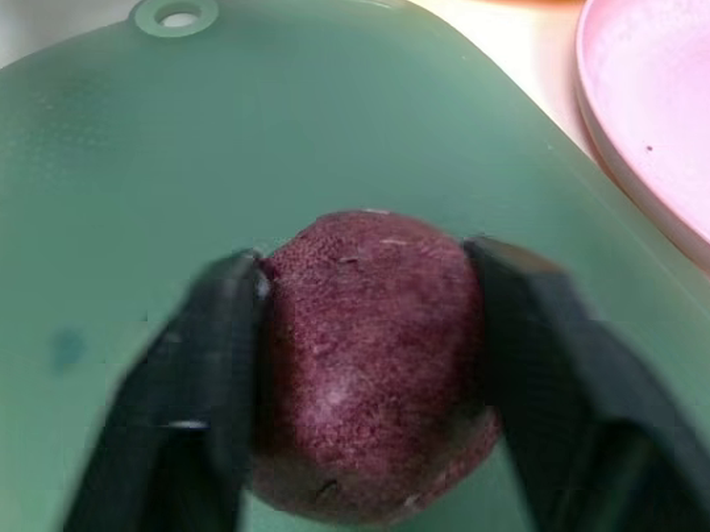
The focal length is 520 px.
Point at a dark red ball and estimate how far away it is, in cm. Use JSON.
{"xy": [372, 362], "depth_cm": 7.9}
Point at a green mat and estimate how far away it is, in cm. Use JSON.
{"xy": [53, 204], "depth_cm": 17.0}
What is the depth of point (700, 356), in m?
0.14
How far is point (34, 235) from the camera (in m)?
0.16
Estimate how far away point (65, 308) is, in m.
0.15
